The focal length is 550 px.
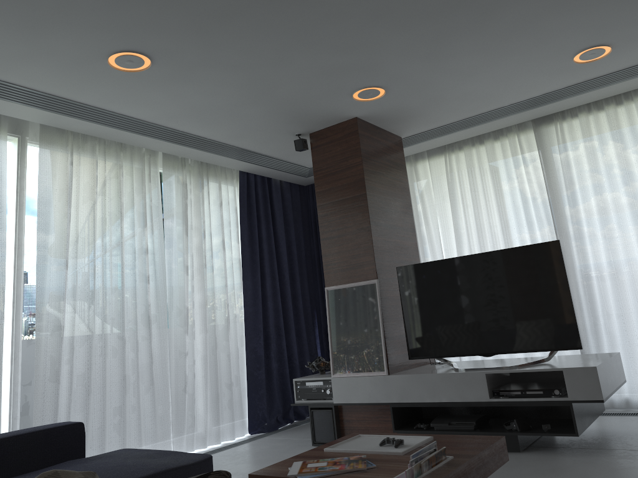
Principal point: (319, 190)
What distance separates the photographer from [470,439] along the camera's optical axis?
2.44 metres

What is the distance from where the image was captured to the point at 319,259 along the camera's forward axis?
6.35 m

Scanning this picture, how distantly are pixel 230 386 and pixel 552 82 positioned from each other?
3769mm

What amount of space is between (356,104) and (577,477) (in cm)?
281

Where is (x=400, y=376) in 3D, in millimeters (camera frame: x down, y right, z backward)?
(1340, 588, -3953)

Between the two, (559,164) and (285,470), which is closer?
(285,470)

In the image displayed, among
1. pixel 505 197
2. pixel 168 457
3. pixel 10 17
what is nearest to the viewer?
pixel 10 17

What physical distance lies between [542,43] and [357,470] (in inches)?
113

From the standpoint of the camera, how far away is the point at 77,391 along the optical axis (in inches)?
154

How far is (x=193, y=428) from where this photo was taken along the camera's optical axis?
457 centimetres

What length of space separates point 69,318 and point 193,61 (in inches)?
81.9

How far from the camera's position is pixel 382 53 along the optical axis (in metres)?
3.54

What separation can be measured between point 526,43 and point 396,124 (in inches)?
57.0

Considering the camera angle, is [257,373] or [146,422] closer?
[146,422]

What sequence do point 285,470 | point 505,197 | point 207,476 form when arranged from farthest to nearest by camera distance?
1. point 505,197
2. point 285,470
3. point 207,476

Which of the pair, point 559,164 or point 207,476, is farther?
point 559,164

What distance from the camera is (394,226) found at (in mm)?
4665

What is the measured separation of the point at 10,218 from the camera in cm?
393

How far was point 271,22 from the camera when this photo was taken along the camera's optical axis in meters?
3.05

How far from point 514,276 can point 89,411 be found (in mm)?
3119

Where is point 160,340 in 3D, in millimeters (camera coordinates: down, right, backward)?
(1234, -1301, -4516)

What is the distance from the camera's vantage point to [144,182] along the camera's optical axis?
4.70 m

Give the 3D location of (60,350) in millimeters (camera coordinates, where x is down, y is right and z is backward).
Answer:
(1110, -1786, -3797)
